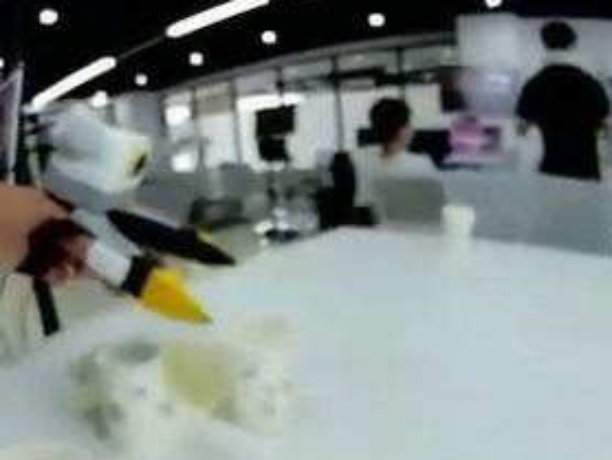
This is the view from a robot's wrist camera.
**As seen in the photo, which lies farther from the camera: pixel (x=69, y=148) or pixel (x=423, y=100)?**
pixel (x=423, y=100)

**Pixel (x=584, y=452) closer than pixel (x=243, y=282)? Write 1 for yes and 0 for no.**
1

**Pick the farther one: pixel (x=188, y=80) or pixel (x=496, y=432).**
pixel (x=188, y=80)

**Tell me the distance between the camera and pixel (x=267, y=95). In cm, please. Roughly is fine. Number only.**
639

